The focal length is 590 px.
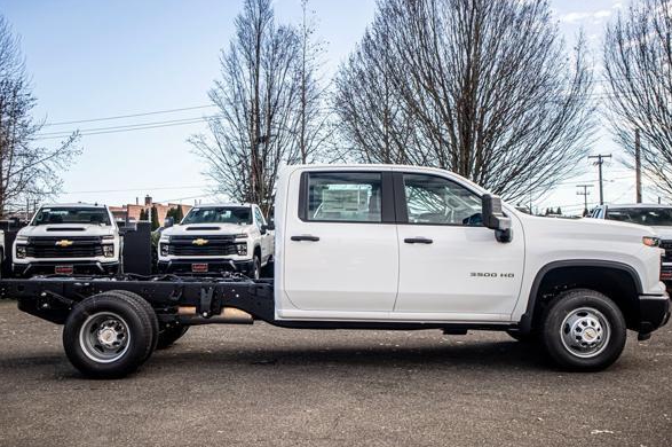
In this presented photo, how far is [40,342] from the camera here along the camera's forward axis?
775 cm

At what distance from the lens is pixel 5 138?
20.2 metres

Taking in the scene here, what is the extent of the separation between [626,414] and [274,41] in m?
19.3

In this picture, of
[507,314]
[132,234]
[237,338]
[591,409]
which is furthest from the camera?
[132,234]

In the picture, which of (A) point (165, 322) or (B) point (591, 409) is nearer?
(B) point (591, 409)

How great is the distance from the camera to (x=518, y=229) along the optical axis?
232 inches

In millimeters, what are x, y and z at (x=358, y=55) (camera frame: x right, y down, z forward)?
(738, -5421, 19011)

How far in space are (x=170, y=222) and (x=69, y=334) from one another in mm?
7848

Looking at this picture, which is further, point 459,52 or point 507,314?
point 459,52

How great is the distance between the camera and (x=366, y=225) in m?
5.86

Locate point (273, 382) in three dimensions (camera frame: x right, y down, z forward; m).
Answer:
(-0.60, 1.51, 5.60)

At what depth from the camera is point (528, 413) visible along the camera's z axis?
4.63 meters

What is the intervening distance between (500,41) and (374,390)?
11953 mm

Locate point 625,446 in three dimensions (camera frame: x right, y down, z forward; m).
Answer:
(1.93, 1.48, 3.94)

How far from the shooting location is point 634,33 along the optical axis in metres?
16.8

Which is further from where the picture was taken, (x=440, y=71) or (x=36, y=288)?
(x=440, y=71)

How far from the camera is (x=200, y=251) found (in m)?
12.3

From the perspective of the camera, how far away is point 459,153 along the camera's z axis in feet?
51.2

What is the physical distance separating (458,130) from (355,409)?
11936 millimetres

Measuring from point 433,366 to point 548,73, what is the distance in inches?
445

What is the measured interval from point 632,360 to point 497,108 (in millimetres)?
9818

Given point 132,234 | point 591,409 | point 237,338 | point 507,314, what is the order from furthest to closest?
1. point 132,234
2. point 237,338
3. point 507,314
4. point 591,409

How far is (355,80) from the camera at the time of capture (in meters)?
19.2
